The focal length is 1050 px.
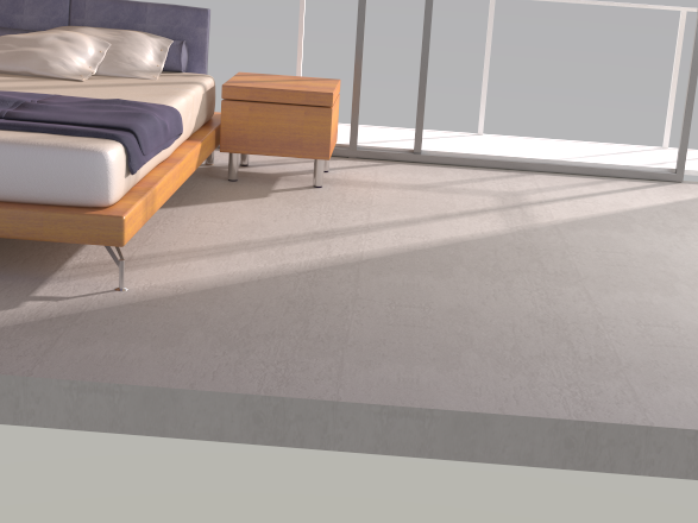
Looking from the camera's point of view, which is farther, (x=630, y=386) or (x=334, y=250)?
(x=334, y=250)

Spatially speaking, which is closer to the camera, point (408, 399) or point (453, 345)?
point (408, 399)

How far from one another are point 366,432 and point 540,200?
3.02m

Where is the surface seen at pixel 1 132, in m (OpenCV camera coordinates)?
(-1.40, -0.52, 4.28)

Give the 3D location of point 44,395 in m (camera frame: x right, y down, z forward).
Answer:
(-0.98, 0.43, 3.47)

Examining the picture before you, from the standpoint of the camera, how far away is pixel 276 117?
19.4 feet

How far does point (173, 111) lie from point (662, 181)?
3393mm

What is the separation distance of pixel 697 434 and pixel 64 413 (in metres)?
2.03

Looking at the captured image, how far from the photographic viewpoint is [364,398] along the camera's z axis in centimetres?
343

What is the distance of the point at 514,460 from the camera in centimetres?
343

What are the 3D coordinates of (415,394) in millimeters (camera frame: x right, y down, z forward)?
(219, 433, 3489)

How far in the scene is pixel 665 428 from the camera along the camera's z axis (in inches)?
132

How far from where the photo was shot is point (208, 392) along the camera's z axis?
3426mm

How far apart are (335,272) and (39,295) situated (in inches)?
48.9

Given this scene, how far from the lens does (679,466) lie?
3.40 meters

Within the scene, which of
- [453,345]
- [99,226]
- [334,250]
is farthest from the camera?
[334,250]

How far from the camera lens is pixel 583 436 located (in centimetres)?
339

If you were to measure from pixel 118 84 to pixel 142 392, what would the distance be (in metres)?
2.62

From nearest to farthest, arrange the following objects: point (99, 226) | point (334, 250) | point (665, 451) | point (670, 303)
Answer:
point (665, 451), point (99, 226), point (670, 303), point (334, 250)

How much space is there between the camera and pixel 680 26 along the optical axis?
23.7 feet

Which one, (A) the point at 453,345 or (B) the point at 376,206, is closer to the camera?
(A) the point at 453,345

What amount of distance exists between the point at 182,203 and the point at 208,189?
35 centimetres

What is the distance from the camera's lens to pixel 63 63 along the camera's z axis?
18.8 feet
